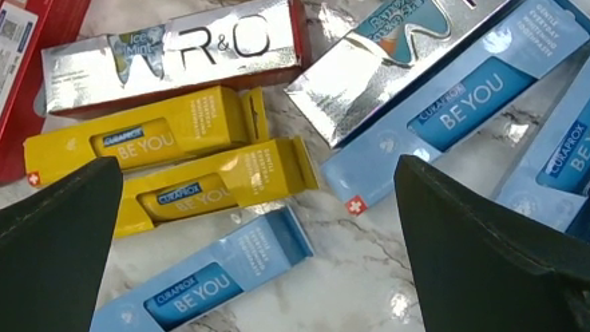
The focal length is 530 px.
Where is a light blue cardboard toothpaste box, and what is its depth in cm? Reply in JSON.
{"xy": [547, 28], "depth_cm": 28.0}
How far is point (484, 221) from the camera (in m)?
0.094
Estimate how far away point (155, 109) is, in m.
0.348
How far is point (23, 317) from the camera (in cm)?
9.2
